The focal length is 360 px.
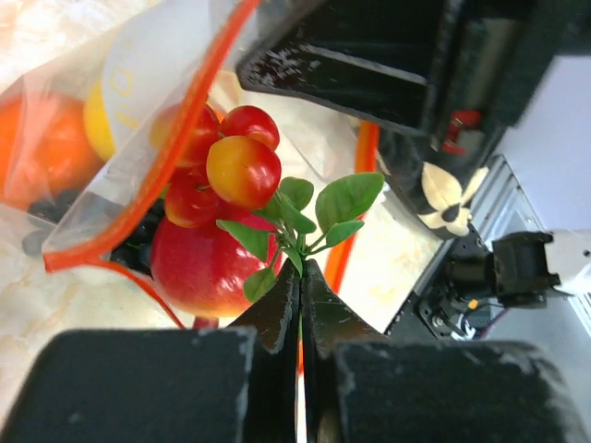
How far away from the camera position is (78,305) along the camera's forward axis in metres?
0.269

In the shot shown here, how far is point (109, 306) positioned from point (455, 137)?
0.275 metres

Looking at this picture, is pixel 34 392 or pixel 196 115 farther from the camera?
pixel 196 115

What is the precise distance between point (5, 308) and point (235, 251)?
0.613 feet

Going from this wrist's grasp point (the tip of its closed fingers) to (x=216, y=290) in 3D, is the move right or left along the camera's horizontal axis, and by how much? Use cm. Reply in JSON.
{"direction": "left", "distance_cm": 4.3}

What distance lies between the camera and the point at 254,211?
133 mm

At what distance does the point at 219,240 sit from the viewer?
184 millimetres

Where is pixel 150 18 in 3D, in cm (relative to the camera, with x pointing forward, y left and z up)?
(13.4, 5.6, 7.7)

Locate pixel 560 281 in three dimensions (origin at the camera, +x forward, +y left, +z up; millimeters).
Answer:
(375, -274, -62)

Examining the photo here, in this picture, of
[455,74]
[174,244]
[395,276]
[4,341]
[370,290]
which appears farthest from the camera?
[395,276]

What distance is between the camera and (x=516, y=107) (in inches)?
3.98

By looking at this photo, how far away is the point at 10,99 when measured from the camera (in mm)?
266

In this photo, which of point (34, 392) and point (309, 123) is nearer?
point (34, 392)

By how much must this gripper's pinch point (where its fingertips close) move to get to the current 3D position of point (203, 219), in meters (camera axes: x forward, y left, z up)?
(0.006, 0.043, 0.020)

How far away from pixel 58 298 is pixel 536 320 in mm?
718

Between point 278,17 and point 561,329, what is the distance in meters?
0.807

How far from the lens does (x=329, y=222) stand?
0.453ft

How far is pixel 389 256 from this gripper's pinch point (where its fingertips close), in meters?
0.337

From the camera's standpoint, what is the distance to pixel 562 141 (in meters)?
0.614

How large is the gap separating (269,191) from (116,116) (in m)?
0.080

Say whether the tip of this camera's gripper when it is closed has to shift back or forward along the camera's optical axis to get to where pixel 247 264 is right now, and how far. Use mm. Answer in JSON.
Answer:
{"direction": "forward", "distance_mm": 36}

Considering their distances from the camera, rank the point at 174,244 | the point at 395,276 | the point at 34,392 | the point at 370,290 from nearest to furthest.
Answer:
the point at 34,392
the point at 174,244
the point at 370,290
the point at 395,276

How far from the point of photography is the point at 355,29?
0.382ft

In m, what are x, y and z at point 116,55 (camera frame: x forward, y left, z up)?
(0.141, 0.072, 0.066)

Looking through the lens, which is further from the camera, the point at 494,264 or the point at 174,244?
the point at 494,264

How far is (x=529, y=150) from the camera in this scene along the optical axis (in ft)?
2.156

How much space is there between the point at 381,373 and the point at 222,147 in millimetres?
96
